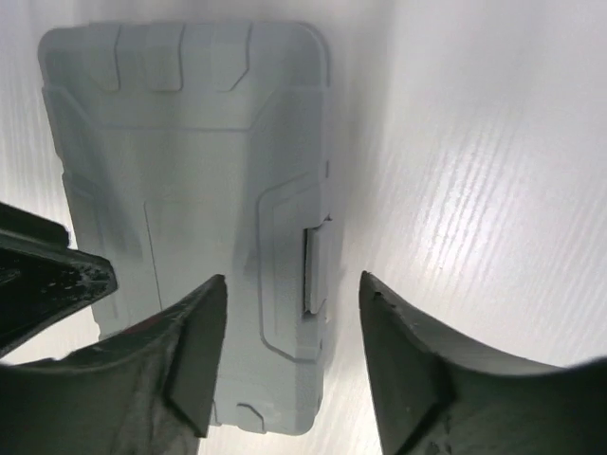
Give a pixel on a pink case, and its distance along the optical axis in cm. I don't see a pink case.
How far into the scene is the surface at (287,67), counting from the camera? Depth: 13.0 centimetres.
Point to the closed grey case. (190,190)
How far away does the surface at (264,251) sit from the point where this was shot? Close to 15.6 centimetres.
